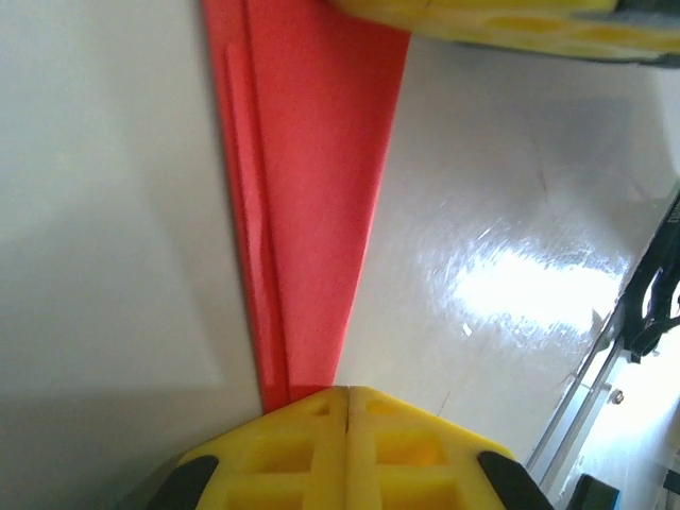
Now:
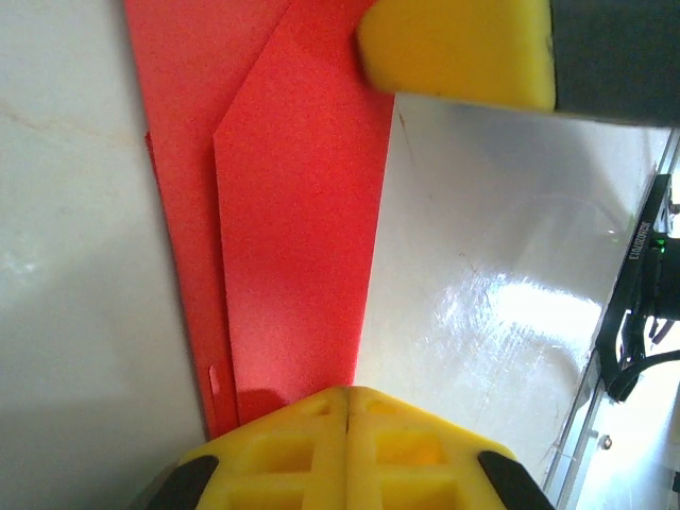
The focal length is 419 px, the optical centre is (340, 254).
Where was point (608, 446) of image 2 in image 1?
[619, 401]
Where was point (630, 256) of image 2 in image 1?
[669, 219]
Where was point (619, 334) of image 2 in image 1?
[649, 290]
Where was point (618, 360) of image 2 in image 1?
[643, 317]
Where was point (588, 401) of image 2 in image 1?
[607, 349]
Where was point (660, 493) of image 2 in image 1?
[651, 484]
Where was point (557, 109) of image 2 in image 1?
moved
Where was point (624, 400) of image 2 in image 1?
[641, 359]
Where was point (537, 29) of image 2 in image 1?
out of view
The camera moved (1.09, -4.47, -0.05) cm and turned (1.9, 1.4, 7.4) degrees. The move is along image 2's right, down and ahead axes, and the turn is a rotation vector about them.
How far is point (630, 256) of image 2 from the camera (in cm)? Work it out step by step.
Match in image 1: (669, 219)
Lens distortion: small
With the camera's turn undone = (669, 219) rotated by (-1.9, -1.4, -7.4) degrees = (645, 193)
Parallax in y = 193 - 256 = -63 px
Pixels from centre = 193 - 254 = -61 px
Depth = (focal length · move down - pixels from centre · move ahead) / parallax = (419 · (-4.47) - (-61) · (-0.05)) / (-63) = (-1872.93 - 3.05) / (-63) = -1875.98 / (-63) = 29.8 cm
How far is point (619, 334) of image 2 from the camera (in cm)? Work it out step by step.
Match in image 1: (649, 290)
Lens distortion: small
With the camera's turn undone = (649, 290) rotated by (-1.9, -1.4, -7.4) degrees = (637, 264)
Parallax in y = 264 - 334 = -70 px
Pixels from centre = 264 - 254 = 10 px
Depth = (focal length · move down - pixels from centre · move ahead) / parallax = (419 · (-4.47) - 10 · (-0.05)) / (-70) = (-1872.93 - (-0.5)) / (-70) = -1872.43 / (-70) = 26.7 cm
